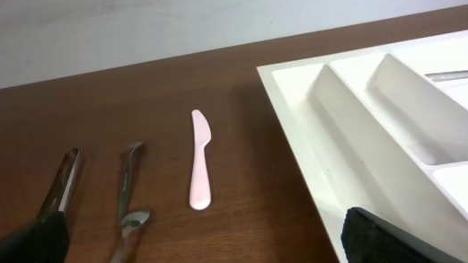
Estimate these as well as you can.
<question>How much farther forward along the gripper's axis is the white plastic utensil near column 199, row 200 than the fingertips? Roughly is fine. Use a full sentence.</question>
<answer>The white plastic utensil near column 199, row 200 lies ahead of the gripper tips, along the gripper axis, by 162 millimeters.</answer>
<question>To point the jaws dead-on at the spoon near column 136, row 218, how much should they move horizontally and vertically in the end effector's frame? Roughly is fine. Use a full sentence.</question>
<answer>The in-plane displacement from the gripper axis to the spoon near column 136, row 218 amounts to 72 millimeters to the left and 143 millimeters down.</answer>
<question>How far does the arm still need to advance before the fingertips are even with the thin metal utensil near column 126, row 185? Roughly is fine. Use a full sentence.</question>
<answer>Measured along the approach axis, the fingertips are short of the thin metal utensil near column 126, row 185 by 197 millimeters.</answer>
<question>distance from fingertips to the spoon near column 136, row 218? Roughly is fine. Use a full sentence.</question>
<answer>The separation between the fingertips and the spoon near column 136, row 218 measures 218 millimeters.</answer>
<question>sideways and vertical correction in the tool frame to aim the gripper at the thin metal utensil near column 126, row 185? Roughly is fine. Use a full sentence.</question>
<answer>The in-plane displacement from the gripper axis to the thin metal utensil near column 126, row 185 amounts to 94 millimeters to the left and 140 millimeters down.</answer>
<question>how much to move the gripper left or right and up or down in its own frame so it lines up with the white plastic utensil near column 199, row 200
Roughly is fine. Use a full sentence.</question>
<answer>The sideways and vertical offset from the gripper's axis to the white plastic utensil near column 199, row 200 is 8 millimeters to the left and 132 millimeters down.</answer>
